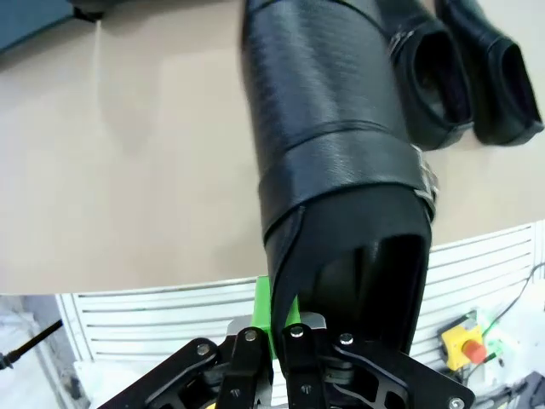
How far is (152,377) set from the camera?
0.09 meters

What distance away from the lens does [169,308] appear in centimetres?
49.2

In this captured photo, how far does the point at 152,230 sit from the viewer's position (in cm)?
34.3

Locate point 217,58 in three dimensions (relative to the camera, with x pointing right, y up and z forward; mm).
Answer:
(-69, 178, 330)

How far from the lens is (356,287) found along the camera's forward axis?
137 millimetres

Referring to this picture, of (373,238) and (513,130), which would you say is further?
(513,130)

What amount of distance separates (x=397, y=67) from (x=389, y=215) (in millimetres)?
257

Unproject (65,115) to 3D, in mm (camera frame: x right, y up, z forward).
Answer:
(-273, 123, 324)

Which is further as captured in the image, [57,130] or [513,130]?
[57,130]

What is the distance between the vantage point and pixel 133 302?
488mm

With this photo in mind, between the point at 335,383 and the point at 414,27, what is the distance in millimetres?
320

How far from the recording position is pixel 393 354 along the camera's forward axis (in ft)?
0.29

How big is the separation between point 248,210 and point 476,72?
1.104 ft

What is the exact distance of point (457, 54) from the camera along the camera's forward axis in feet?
0.84

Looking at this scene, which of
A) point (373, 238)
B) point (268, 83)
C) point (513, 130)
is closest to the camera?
point (373, 238)

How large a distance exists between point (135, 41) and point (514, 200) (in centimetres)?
57.1

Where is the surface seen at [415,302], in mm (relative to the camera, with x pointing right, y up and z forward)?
(57, -38, 114)

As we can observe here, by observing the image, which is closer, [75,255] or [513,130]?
[513,130]

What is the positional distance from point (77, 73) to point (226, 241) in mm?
298

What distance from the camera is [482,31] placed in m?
0.28

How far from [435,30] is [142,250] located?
15.88 inches

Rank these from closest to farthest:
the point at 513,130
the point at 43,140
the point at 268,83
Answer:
the point at 268,83, the point at 513,130, the point at 43,140

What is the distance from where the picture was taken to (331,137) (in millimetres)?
100
